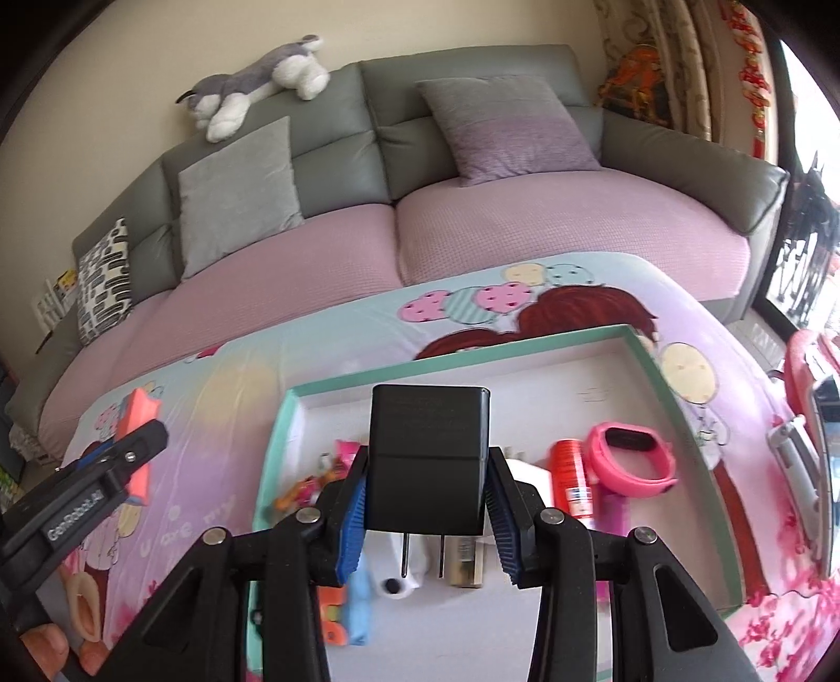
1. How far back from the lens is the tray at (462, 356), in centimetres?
About 24.1 cm.
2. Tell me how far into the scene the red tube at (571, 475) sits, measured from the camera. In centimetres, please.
About 16.6 cm.
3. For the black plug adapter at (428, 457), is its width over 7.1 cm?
No.
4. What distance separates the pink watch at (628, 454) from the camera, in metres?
About 0.182 m.
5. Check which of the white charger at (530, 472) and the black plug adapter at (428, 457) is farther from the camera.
The white charger.
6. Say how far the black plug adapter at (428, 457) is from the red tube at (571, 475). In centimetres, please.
About 11.3 cm.
